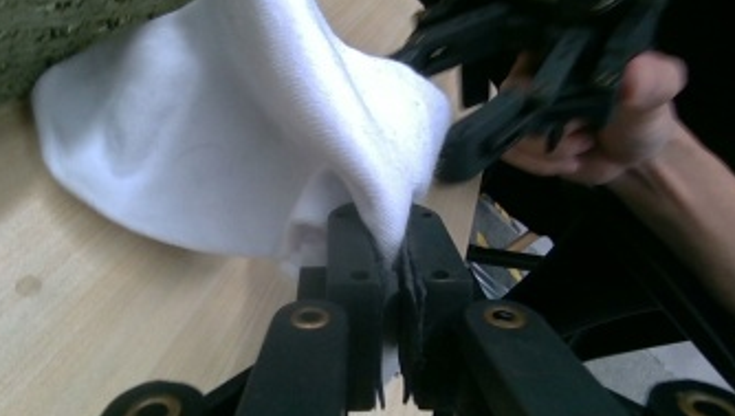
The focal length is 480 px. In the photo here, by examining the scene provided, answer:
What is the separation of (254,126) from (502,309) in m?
0.082

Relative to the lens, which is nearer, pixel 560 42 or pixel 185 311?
pixel 185 311

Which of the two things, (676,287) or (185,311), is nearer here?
(185,311)

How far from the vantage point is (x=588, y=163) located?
263 millimetres

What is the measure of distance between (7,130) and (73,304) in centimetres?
6.0

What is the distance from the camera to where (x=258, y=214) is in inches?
5.40

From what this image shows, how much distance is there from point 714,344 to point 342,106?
0.385m

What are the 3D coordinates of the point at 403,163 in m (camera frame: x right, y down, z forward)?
(0.008, -0.010, 0.106)

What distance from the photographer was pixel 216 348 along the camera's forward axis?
15.6cm

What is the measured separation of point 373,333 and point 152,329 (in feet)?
0.317

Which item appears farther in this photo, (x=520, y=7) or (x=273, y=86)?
(x=520, y=7)

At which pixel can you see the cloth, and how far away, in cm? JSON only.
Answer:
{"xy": [232, 133], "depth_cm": 13.5}

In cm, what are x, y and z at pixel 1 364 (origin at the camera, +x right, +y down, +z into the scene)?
(-9.4, 4.0, 11.5)

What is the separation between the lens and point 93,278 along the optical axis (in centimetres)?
14.0

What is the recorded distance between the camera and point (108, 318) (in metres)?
0.138

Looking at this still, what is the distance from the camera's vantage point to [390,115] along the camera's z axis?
117 mm

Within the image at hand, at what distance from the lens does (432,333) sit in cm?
7.9

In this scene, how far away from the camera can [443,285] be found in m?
0.078
